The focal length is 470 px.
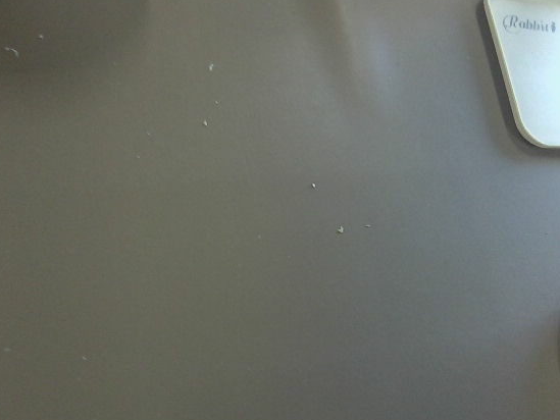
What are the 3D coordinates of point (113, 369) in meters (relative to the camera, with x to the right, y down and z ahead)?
(-0.121, 0.116, 0.340)

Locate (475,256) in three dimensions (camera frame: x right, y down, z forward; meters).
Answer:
(0.192, 0.046, 0.469)

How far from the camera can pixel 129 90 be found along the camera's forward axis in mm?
409

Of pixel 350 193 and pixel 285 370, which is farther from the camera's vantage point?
pixel 350 193

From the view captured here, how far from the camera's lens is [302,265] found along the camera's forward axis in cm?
41.0

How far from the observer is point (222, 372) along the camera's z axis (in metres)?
0.363

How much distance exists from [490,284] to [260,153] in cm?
25.6

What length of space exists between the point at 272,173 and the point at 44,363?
0.234 metres

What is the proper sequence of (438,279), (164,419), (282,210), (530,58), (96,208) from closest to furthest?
1. (164,419)
2. (96,208)
3. (282,210)
4. (438,279)
5. (530,58)

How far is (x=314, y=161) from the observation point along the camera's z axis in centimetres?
44.5

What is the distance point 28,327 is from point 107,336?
5.5cm

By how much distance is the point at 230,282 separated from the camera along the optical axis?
0.386 meters

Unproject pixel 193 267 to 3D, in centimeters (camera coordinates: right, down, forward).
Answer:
(-7.0, 4.6, 38.0)

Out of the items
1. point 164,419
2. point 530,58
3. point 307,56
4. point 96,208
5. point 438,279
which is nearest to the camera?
point 164,419

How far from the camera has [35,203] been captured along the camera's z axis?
1.175 feet

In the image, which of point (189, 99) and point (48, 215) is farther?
point (189, 99)

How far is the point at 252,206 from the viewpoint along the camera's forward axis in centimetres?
41.2

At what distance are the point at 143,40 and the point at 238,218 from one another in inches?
7.26

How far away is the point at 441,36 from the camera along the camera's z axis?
0.545 meters

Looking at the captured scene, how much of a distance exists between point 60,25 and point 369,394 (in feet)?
1.342

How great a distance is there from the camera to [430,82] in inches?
20.44

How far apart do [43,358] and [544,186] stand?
51.2 cm

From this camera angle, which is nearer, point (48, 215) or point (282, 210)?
point (48, 215)
